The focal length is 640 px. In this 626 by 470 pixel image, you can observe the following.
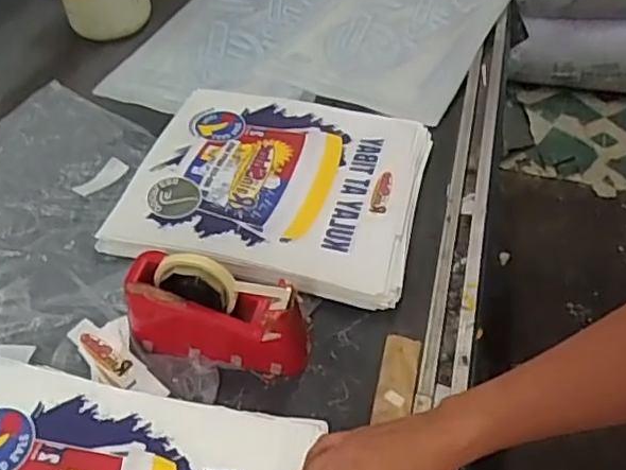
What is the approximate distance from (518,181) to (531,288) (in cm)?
35.3

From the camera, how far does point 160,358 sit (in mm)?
729

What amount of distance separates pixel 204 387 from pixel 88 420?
125mm

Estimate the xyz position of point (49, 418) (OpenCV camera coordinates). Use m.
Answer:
(-0.277, 0.192, 0.661)

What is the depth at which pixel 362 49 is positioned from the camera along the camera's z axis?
1.147 meters

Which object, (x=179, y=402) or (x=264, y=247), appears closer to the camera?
(x=179, y=402)

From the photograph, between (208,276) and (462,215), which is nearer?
(208,276)

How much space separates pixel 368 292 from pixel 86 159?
50.7 centimetres

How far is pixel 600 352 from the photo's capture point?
1.665 feet

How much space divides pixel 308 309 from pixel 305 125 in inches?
12.62

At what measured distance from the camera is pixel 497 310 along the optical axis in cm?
170.1

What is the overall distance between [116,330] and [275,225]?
9.51 inches

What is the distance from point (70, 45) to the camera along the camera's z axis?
1.277 meters

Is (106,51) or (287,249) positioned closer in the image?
(287,249)

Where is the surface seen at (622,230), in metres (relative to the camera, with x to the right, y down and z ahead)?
(0.835, -0.016, 1.799)

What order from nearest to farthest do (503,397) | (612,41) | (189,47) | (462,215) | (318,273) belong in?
(503,397), (318,273), (462,215), (189,47), (612,41)

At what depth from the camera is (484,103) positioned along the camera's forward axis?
3.221 feet

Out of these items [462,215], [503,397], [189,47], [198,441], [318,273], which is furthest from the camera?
[189,47]

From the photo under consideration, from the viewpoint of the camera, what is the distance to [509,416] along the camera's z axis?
53.0 centimetres

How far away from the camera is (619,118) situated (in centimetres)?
205.2

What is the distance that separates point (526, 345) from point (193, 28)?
113.3cm

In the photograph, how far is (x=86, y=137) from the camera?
3.334ft

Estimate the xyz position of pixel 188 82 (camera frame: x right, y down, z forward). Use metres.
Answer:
(-0.233, -0.285, 1.151)
